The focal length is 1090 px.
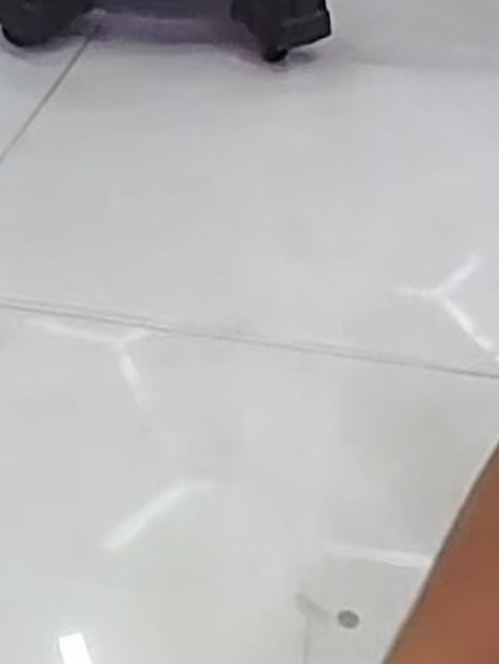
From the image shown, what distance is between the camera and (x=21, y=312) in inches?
32.82

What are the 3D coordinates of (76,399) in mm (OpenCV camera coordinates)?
(-120, 45, 766)

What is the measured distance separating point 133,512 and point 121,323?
18.7cm

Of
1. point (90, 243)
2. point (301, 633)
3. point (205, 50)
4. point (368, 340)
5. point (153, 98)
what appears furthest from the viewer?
point (205, 50)

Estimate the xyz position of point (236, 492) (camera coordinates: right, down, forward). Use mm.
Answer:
(-8, 101, 721)

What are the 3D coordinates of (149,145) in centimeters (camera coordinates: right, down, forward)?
(-10.1, -18.8, 108.3)

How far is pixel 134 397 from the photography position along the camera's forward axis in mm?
773

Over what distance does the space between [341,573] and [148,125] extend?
59.4 centimetres

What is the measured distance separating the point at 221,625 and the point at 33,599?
0.342 feet

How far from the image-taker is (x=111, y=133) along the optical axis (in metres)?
1.080

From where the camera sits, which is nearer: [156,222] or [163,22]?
[156,222]

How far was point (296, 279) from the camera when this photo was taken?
3.103ft

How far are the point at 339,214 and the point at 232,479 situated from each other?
400 mm

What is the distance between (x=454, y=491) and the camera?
73.0 centimetres

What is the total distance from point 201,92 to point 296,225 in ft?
0.870

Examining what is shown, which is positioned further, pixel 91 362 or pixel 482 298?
pixel 482 298

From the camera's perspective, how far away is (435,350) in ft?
2.784

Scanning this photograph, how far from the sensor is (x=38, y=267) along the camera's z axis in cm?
89.5

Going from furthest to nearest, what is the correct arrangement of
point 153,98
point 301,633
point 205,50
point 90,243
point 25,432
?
point 205,50, point 153,98, point 90,243, point 25,432, point 301,633

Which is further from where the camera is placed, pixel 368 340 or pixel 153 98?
pixel 153 98

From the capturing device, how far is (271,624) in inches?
24.94

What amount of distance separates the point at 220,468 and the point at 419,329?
0.228 m

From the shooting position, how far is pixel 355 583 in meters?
0.659
